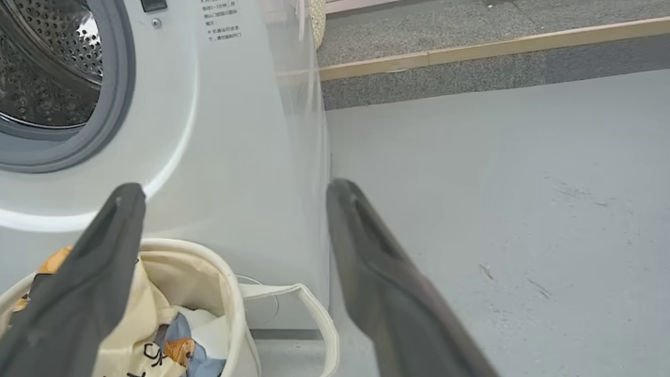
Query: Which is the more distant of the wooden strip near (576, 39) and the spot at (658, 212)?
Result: The wooden strip near (576, 39)
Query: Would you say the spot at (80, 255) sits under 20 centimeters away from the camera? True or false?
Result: True
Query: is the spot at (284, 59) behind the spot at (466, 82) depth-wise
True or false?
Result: False
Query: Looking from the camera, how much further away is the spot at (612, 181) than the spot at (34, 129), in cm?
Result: About 33 centimeters
